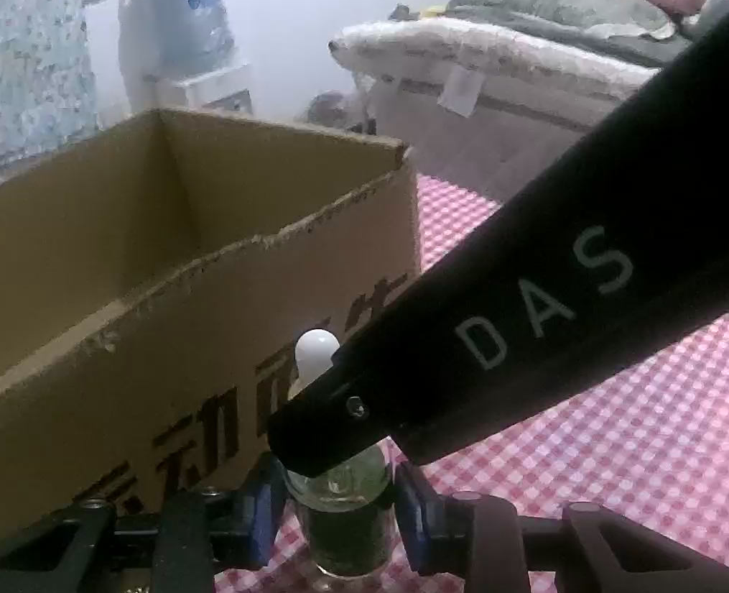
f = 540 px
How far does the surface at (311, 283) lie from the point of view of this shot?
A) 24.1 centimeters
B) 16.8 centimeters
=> B
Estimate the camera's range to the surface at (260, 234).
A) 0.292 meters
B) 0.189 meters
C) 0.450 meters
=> A
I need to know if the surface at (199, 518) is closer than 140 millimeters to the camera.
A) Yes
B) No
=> A
